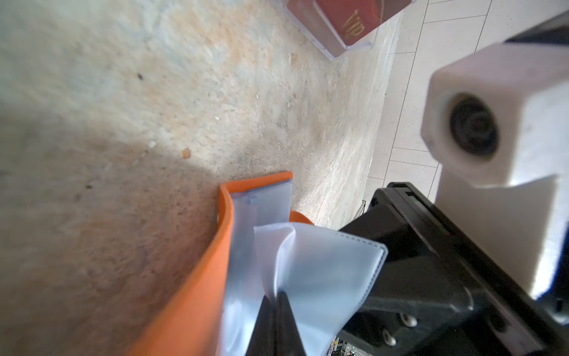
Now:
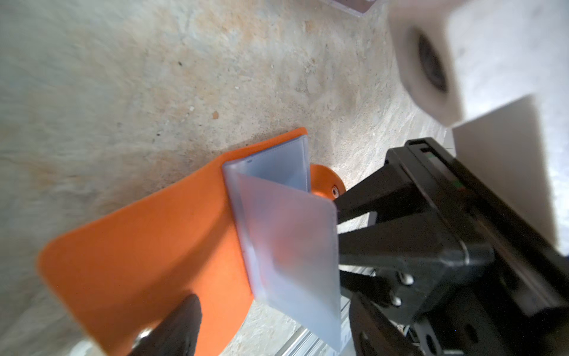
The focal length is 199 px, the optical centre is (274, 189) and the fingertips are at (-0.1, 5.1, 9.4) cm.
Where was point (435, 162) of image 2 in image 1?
[420, 206]
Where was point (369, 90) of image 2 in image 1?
[331, 128]
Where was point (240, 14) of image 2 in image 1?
[229, 28]
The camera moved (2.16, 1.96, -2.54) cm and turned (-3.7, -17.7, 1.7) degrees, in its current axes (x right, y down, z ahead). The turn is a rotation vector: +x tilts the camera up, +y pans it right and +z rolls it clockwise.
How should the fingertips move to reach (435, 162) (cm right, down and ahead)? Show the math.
Same point in image 1: (420, 206)
Lens distortion: small
Corrected for the turn = (420, 206) rotated by (3.7, 17.7, -1.7) degrees = (547, 190)
Shift in x = 547 - 435 = 112 px
Pixels from centre = 547 - 274 = 273 px
Depth = (focal length · move right - pixels from centre · move ahead) / shift = (199 · 2.16 - 273 · (-2.54)) / 112 = (429.84 - (-693.42)) / 112 = 1123.26 / 112 = 10.0 cm
Right of the camera = (x - centre x) · depth / focal length = (435 - 274) · 10.0 / 199 = 8.1 cm
Down from the camera = (y - centre y) · depth / focal length = (162 - 189) · 10.0 / 199 = -1.4 cm
Offset = (right, down, depth) - fingertips = (8.1, -1.4, 10.0) - (-0.1, 5.1, 9.4) = (8.2, -6.5, 0.6) cm
Is that point where the fingertips would close? no
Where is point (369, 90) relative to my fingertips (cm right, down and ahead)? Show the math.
Same point in image 1: (331, 128)
Lens distortion: small
Corrected for the turn = (331, 128) rotated by (3.7, 17.7, -1.7) degrees = (407, 100)
Shift in x = 407 - 369 = 38 px
Pixels from centre = 407 - 274 = 133 px
Depth = (focal length · move right - pixels from centre · move ahead) / shift = (199 · 2.16 - 133 · (-2.54)) / 38 = (429.84 - (-337.82)) / 38 = 767.66 / 38 = 20.2 cm
Right of the camera ≈ 9.7 cm
Down from the camera ≈ -9.5 cm
Offset = (right, down, depth) - fingertips = (9.7, -9.5, 20.2) - (-0.1, 5.1, 9.4) = (9.8, -14.6, 10.8) cm
Is that point where the fingertips would close? no
